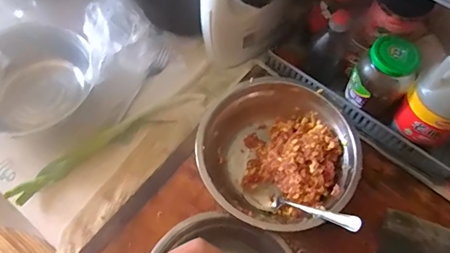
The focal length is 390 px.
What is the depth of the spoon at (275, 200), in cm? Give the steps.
Opposite edges: (243, 188), (360, 228)
Physical span across the line of sight ≈ 15.4 cm
Span in the image = sqrt((360 - 243)^2 + (228 - 188)^2) = 124 px
Distance from the camera = focal length * physical span / span in the image = 390 * 15.4 / 124 = 48.4 cm
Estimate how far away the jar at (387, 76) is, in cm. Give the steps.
Opposite edges: (409, 41), (358, 107)
Physical span across the line of sight ≈ 12.1 cm
Span in the image = sqrt((409 - 358)^2 + (107 - 41)^2) = 83 px
Distance from the camera = focal length * physical span / span in the image = 390 * 12.1 / 83 = 56.9 cm
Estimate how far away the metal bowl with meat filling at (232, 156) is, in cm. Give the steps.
Opposite edges: (195, 154), (362, 154)
Physical span across the line of sight ≈ 22.7 cm
Span in the image = 362 - 195 = 167 px
Distance from the camera = focal length * physical span / span in the image = 390 * 22.7 / 167 = 53.0 cm
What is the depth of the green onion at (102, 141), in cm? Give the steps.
Opposite edges: (10, 197), (192, 93)
Physical span across the line of sight ≈ 32.6 cm
Span in the image = sqrt((192 - 10)^2 + (197 - 93)^2) = 210 px
Distance from the camera = focal length * physical span / span in the image = 390 * 32.6 / 210 = 60.5 cm
